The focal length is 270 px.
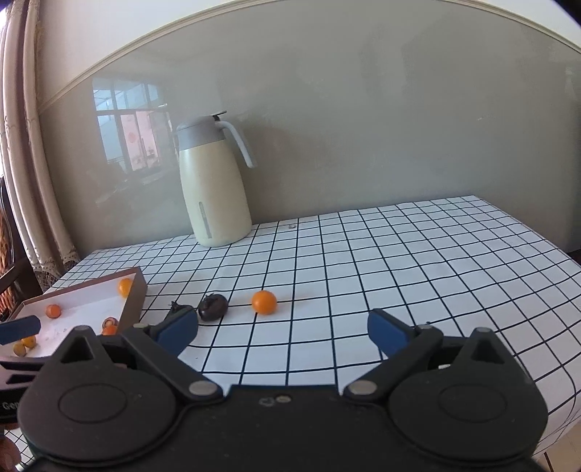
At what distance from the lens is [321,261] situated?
0.43 m

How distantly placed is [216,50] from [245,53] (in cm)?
7.3

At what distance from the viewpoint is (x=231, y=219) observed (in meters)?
0.54

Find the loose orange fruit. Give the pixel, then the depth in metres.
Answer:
(264, 302), 0.324 metres

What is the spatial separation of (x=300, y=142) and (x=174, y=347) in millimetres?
551

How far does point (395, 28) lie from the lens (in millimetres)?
431

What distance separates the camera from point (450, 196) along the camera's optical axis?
0.59 m

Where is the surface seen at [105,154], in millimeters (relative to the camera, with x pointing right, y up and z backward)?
(-503, 259, -604)

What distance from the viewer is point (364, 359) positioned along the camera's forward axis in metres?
0.24

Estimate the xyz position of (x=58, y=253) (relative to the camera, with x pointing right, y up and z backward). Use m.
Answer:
(-0.737, -0.021, -0.652)

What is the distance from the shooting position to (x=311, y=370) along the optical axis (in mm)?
243

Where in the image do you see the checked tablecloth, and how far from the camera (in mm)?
(417, 261), 374 mm

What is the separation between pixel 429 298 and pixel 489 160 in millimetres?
517

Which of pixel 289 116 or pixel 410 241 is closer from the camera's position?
pixel 410 241

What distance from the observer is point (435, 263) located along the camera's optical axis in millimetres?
359

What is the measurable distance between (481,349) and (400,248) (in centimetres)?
37.0

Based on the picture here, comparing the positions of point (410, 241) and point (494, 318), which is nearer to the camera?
point (494, 318)

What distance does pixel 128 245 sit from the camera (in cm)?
70.6

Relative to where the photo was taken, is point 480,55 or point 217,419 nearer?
point 217,419
